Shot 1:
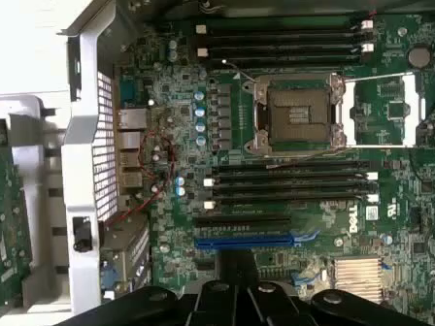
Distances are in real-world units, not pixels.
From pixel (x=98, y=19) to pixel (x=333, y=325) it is 0.198 m.
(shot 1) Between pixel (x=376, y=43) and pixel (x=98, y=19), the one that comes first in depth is pixel (x=98, y=19).
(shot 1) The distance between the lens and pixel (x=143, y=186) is 0.357 m.
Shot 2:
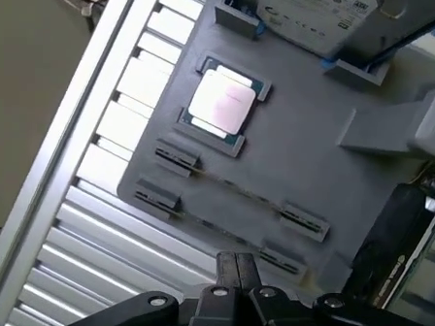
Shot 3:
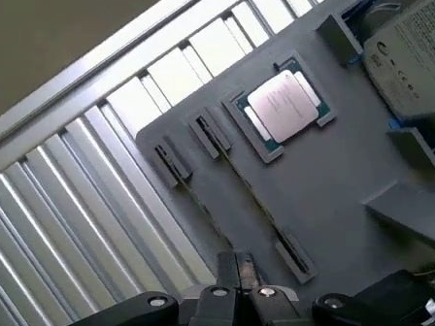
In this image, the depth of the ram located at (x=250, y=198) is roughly 0.294 m.
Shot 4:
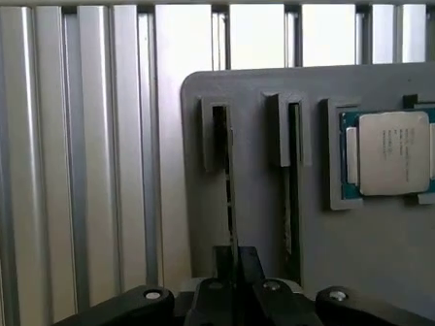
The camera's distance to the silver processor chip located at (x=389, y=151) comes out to 0.194 m.
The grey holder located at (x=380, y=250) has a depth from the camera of 0.213 m.
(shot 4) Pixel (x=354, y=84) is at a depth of 0.205 m.
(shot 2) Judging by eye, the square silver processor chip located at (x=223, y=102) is 0.288 m from the camera.
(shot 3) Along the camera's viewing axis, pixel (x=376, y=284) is 0.270 m out.
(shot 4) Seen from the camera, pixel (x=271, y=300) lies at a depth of 0.105 m.
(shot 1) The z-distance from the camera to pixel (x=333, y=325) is 0.100 m.
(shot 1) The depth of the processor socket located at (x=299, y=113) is 0.358 m.
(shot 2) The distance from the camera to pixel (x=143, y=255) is 0.320 m.
